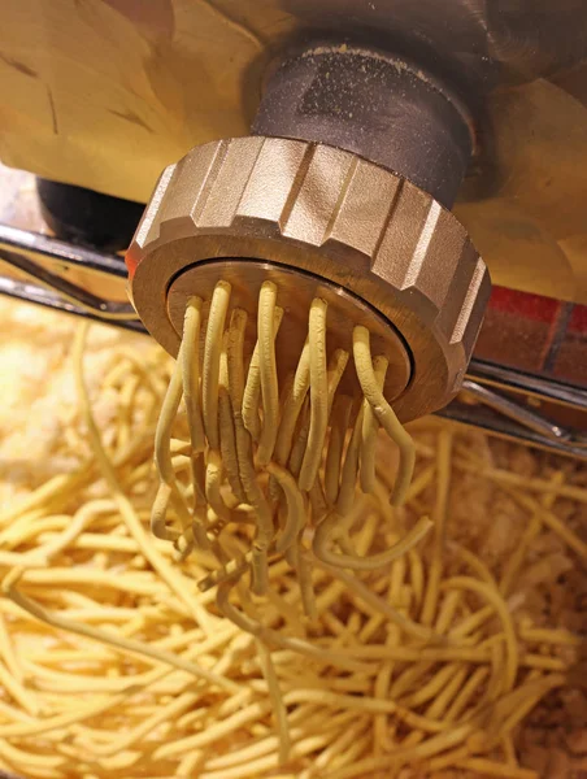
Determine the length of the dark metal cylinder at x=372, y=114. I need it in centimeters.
Approximately 5.6 centimetres
